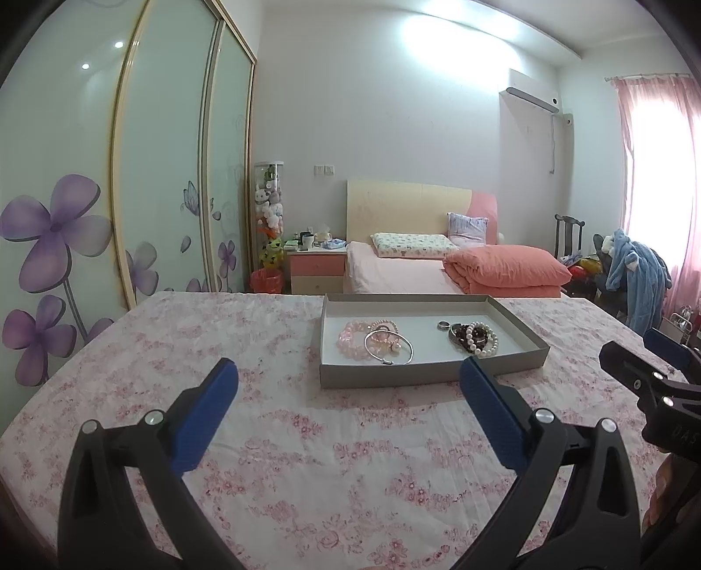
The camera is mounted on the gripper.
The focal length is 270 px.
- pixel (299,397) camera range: 27.8cm
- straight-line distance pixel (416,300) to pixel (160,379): 43.5cm
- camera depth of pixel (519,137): 212.0cm
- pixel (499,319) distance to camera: 43.8cm
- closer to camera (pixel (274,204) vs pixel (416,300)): pixel (416,300)
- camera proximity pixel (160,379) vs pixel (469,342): pixel (160,379)
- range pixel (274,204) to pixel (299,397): 202.9cm
